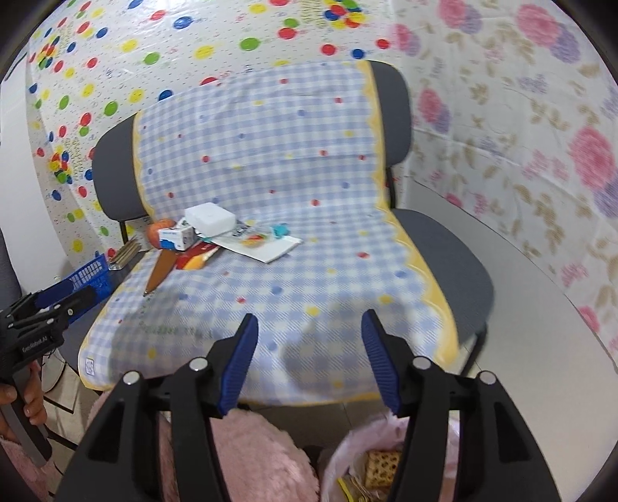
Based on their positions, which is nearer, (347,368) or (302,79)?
(347,368)

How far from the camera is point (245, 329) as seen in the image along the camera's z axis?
9.8 cm

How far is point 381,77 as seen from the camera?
384mm

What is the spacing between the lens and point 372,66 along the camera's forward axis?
14.93 inches

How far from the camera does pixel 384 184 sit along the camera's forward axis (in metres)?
0.498

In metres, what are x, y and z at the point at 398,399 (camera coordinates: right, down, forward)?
(0.028, 0.043, 0.060)

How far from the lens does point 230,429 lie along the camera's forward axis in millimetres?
215

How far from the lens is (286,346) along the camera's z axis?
0.247m

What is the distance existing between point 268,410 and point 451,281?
59.8 cm

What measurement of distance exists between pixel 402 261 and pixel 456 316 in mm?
120

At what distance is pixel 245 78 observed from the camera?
0.393 meters

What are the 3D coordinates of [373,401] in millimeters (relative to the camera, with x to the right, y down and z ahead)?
(187, 401, 575)

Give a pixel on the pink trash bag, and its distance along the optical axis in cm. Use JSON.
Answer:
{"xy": [348, 456], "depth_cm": 28.3}

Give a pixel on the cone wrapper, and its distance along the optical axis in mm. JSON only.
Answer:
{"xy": [160, 272], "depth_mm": 383}

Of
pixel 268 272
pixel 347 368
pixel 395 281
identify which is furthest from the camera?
pixel 268 272

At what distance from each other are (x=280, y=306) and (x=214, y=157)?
0.352 m

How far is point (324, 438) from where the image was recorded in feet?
1.656

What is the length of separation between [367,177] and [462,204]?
0.306m

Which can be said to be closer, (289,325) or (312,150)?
(289,325)
